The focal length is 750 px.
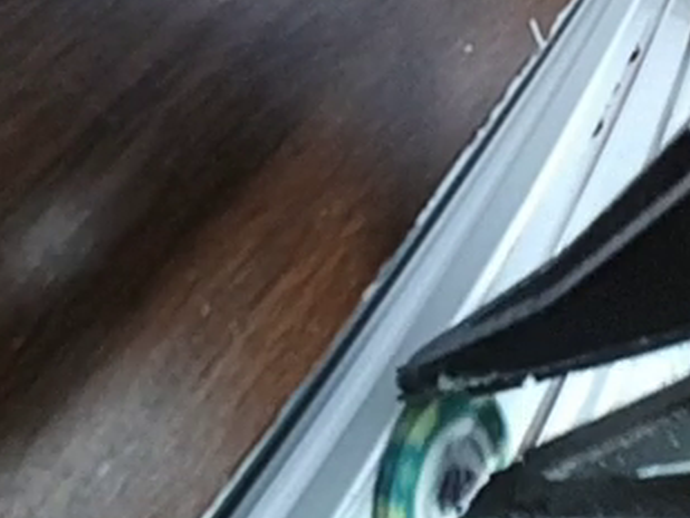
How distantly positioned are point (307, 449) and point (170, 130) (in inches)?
2.00

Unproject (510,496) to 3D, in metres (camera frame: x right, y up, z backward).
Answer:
(0.029, -0.041, -0.123)

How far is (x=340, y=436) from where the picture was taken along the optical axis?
11.4 centimetres

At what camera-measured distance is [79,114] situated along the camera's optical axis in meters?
0.080

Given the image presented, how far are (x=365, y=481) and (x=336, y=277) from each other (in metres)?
0.034

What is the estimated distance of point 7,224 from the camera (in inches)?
2.89

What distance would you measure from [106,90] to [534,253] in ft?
0.351

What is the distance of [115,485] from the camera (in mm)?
83

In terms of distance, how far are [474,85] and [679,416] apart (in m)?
0.074

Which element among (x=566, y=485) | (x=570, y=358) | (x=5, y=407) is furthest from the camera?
(x=566, y=485)

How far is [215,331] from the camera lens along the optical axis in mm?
96

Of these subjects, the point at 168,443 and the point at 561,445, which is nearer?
the point at 168,443

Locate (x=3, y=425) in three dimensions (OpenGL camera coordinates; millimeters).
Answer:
(-36, -17, -73)

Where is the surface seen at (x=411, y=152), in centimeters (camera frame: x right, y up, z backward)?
(1.2, 1.8, -12.8)

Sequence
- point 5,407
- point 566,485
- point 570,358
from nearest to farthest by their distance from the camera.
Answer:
point 5,407 → point 570,358 → point 566,485

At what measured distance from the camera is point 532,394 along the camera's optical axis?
16.1 cm

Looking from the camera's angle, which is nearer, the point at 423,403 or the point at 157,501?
the point at 157,501

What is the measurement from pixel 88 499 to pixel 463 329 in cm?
6.1

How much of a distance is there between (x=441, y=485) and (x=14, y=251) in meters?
0.082

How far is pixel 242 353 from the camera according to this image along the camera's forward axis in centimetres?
9.9

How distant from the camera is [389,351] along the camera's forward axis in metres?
0.123

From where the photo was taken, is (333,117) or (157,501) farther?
(333,117)

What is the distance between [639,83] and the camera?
221mm
